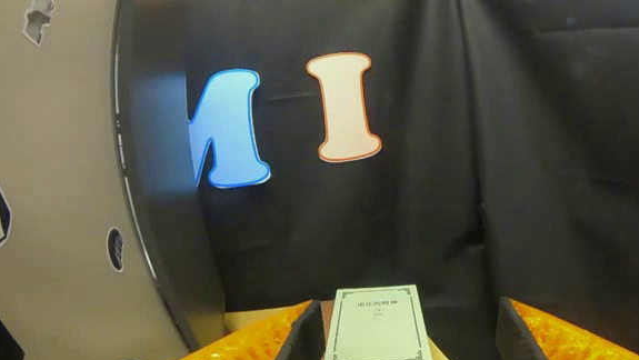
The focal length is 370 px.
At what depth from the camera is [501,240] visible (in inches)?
28.85

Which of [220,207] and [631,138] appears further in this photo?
[220,207]

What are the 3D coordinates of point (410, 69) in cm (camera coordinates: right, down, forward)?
(22.6, -32.4, 84.8)

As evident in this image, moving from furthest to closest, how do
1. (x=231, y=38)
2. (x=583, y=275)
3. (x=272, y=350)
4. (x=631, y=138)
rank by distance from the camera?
(x=231, y=38), (x=583, y=275), (x=631, y=138), (x=272, y=350)

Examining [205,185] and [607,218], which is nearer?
[607,218]

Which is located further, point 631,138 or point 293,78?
point 293,78

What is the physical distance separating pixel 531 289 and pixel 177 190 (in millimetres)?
773

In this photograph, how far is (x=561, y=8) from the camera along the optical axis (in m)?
0.53

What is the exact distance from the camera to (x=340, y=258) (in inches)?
34.62

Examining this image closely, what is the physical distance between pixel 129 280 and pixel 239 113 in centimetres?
57.8

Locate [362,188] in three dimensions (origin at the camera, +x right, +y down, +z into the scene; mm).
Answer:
(106, 24, 869)

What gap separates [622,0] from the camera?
0.40 meters

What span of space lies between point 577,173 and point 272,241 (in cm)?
71.0

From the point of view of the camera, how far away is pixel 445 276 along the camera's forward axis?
0.89 m

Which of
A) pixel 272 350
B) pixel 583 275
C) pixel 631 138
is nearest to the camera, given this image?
pixel 272 350

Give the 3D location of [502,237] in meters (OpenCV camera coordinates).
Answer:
(0.416, 0.158, 0.730)

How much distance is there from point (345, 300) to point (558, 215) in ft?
1.60

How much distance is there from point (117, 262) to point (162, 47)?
334mm

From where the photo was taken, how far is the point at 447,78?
2.652 ft

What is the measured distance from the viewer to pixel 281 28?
80.7cm

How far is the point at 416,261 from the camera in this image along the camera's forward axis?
90.2cm

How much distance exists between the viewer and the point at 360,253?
0.89 meters

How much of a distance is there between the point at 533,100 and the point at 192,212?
2.380 ft
